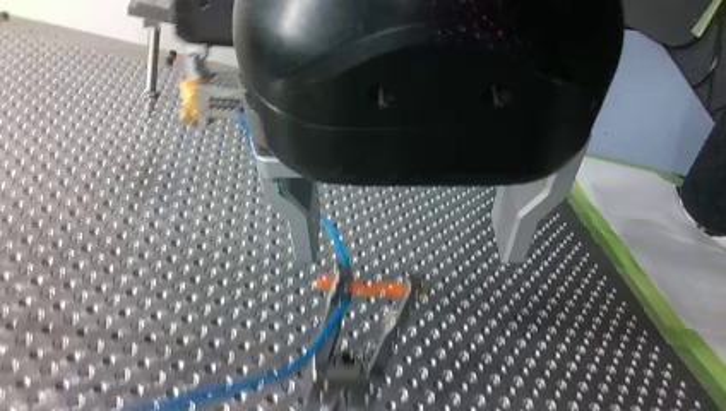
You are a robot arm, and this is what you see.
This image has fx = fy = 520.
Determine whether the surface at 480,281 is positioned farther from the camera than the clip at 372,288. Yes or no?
Yes

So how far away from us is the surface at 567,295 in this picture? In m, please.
Approx. 0.528 m

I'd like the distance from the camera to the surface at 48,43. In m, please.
Approx. 0.661 m

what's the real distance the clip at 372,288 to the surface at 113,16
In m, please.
Approx. 0.741 m

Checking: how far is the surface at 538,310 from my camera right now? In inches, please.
Approx. 19.4 in

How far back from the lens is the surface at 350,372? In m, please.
Approx. 0.209 m

